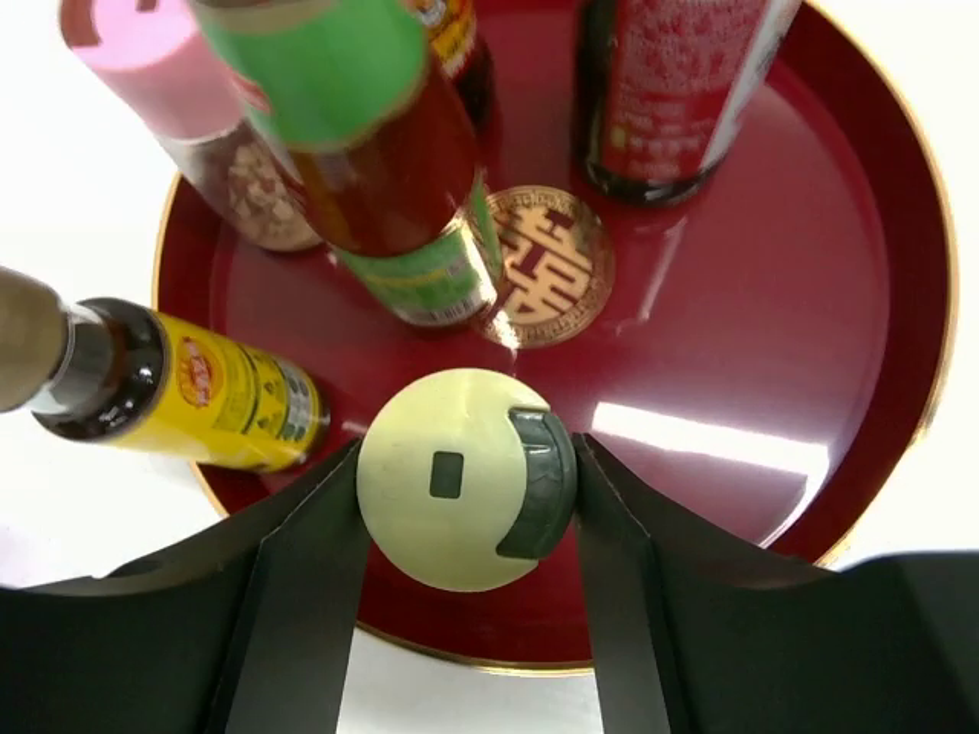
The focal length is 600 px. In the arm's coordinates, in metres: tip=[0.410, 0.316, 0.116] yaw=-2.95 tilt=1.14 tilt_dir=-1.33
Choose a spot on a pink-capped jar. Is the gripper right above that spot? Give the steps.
Pink-capped jar: pixel (144, 46)
Going straight down, the gripper lands at: (472, 450)
Offset right in the image ≈ -0.085 m
Offset up in the image ≈ 0.108 m
Image right, in the arm's axes = (cos(yaw), sin(yaw)) = (cos(-2.95), sin(-2.95)) = (-0.982, -0.190)
Image up, in the arm's axes = (-sin(yaw), cos(yaw)) = (0.190, -0.982)
Move = offset right × image right + offset up × image up = -0.085 × (-0.982, -0.190) + 0.108 × (0.190, -0.982) = (0.104, -0.090) m
Target = tip + move = (0.410, 0.316) + (0.104, -0.090) = (0.514, 0.226) m
Distance to move = √(0.104² + (-0.090)²) = 0.138 m
Lined up (within 0.02 m)? 0.138 ≥ 0.02, so no
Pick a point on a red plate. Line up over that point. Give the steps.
Red plate: pixel (756, 366)
Going straight down, the gripper lands at: (472, 450)
Offset right in the image ≈ 0.097 m
Offset up in the image ≈ 0.041 m
Image right, in the arm's axes = (cos(yaw), sin(yaw)) = (cos(-2.95), sin(-2.95)) = (-0.982, -0.190)
Image up, in the arm's axes = (-sin(yaw), cos(yaw)) = (0.190, -0.982)
Move = offset right × image right + offset up × image up = 0.097 × (-0.982, -0.190) + 0.041 × (0.190, -0.982) = (-0.087, -0.059) m
Target = tip + move = (0.410, 0.316) + (-0.087, -0.059) = (0.323, 0.257) m
Distance to move = √((-0.087)² + (-0.059)²) = 0.105 m
Lined up before the move (within 0.02 m)? 0.105 ≥ 0.02, so no
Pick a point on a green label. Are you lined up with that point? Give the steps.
Green label: pixel (436, 286)
Going straight down, the gripper lands at: (472, 450)
Offset right in the image ≈ -0.016 m
Offset up in the image ≈ 0.056 m
Image right, in the arm's axes = (cos(yaw), sin(yaw)) = (cos(-2.95), sin(-2.95)) = (-0.982, -0.190)
Image up, in the arm's axes = (-sin(yaw), cos(yaw)) = (0.190, -0.982)
Move = offset right × image right + offset up × image up = -0.016 × (-0.982, -0.190) + 0.056 × (0.190, -0.982) = (0.026, -0.052) m
Target = tip + move = (0.410, 0.316) + (0.026, -0.052) = (0.436, 0.264) m
Distance to move = √(0.026² + (-0.052)²) = 0.058 m
Lined up (within 0.02 m)? 0.058 ≥ 0.02, so no
